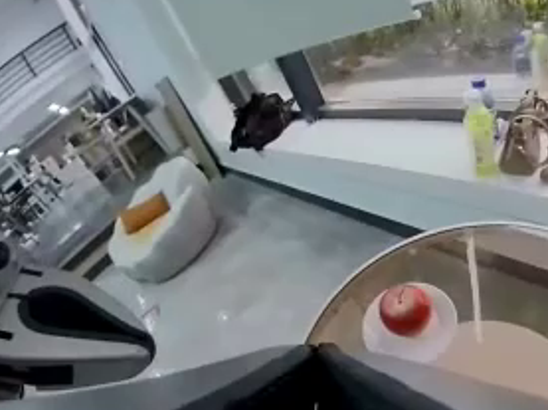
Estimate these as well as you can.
Do you know how wide the red apple at pixel [404, 306] is? -> 79 mm.
Camera distance of the red apple at pixel [404, 306]? -> 444 mm.
